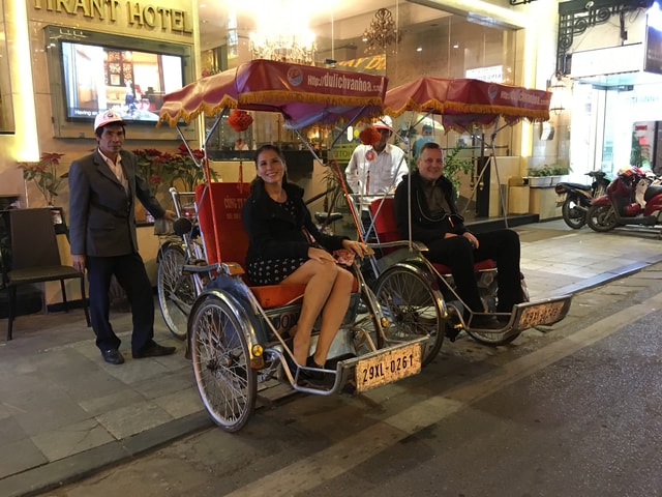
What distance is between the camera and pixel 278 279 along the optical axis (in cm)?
370

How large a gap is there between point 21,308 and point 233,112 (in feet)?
11.4

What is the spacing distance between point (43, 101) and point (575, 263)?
7.35 meters

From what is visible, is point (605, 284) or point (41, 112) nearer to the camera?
point (41, 112)

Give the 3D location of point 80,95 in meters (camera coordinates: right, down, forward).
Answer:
(-2.75, -1.68, 6.20)

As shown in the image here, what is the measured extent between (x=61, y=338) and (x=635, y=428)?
15.5 feet

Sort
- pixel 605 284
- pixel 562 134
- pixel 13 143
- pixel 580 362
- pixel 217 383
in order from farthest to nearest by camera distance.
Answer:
pixel 562 134 → pixel 605 284 → pixel 13 143 → pixel 580 362 → pixel 217 383

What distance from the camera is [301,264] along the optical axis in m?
3.66

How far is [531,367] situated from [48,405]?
3608mm

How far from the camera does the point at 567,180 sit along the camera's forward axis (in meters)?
13.9

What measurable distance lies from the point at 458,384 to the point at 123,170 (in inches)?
125

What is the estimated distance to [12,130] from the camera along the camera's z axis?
233 inches

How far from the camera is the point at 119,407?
3820mm

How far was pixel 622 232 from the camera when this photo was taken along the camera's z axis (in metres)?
11.5

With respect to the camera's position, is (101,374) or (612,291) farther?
(612,291)

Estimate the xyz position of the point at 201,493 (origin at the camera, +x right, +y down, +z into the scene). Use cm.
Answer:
(-66, 125, 288)

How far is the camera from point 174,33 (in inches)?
272

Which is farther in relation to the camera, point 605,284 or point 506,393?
point 605,284

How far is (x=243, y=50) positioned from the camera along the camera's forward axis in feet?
30.1

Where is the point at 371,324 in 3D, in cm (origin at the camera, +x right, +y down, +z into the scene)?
(28, 53, 390)

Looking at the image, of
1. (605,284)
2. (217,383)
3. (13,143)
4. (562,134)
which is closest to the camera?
(217,383)

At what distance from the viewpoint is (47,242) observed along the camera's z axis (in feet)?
18.2

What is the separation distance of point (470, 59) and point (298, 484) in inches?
466
